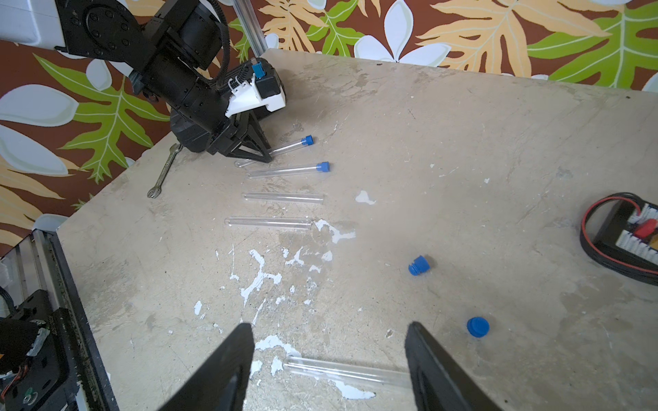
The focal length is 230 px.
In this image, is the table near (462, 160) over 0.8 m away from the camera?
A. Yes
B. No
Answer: B. No
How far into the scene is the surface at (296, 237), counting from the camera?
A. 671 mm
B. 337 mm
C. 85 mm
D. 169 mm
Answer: B. 337 mm
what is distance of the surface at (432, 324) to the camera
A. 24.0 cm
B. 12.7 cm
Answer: A. 24.0 cm
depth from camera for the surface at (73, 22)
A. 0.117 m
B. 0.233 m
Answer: B. 0.233 m
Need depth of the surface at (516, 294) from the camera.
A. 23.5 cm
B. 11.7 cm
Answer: A. 23.5 cm
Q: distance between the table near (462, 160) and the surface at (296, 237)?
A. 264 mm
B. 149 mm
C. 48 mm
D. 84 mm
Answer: A. 264 mm
